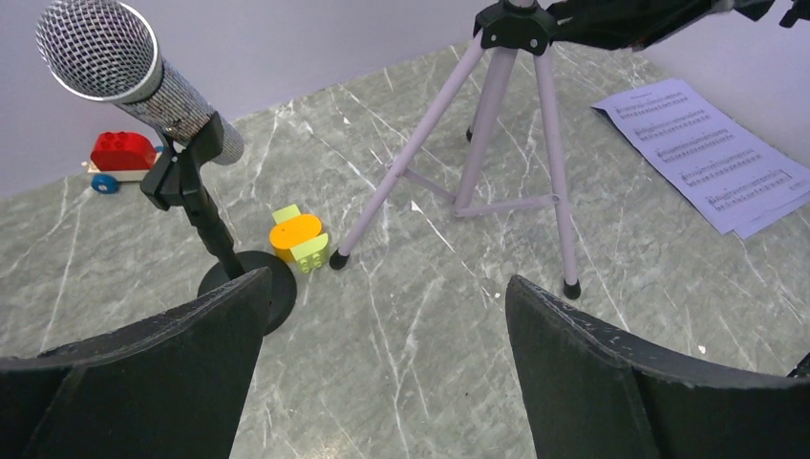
Q1. Does the orange-and-green block at pixel (299,243) measure narrower than 0.04 meters? Yes or no?
A1. no

Q2. The microphone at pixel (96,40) is the target. Does the orange-and-green block at pixel (299,243) need to go farther from the camera or closer to it to reach it? Answer with one word.
A2. closer

Q3. In the picture, would the microphone be moved right or left to get to the orange-and-green block at pixel (299,243)?
A3. right

Q4. Which way does the microphone have to go in the picture to reach the orange-and-green block at pixel (299,243)? Up or down?
A4. down

